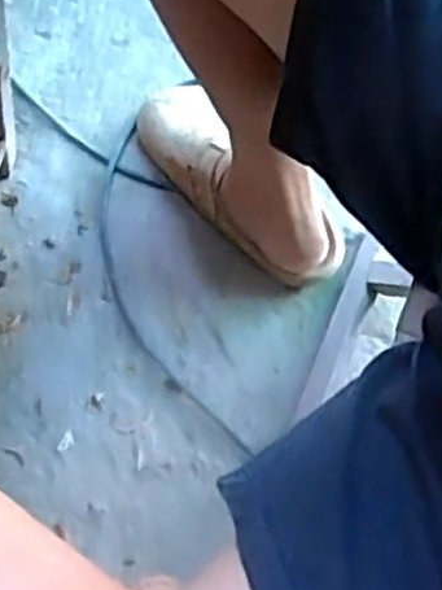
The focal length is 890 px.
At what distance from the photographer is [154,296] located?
0.855 metres

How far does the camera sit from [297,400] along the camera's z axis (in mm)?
841

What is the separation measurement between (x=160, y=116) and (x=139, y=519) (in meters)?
0.380

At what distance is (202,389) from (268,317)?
0.310 ft

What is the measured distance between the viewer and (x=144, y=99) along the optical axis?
909mm

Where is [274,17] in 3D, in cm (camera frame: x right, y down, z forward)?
(3.3, -17.4, 54.8)

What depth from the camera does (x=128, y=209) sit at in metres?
0.878

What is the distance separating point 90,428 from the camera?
816mm

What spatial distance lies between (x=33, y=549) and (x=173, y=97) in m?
0.618

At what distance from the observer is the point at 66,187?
0.878 meters

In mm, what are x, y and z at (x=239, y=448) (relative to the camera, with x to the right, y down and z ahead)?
(15, 136, 822)

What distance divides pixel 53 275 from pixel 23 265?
0.030 metres

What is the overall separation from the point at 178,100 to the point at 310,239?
199 mm

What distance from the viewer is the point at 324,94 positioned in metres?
0.549

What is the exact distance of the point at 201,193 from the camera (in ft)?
2.796

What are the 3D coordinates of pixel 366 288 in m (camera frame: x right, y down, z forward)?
(0.138, -0.008, 0.864)

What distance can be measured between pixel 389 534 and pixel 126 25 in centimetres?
67.4

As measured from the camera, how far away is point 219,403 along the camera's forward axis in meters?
0.828
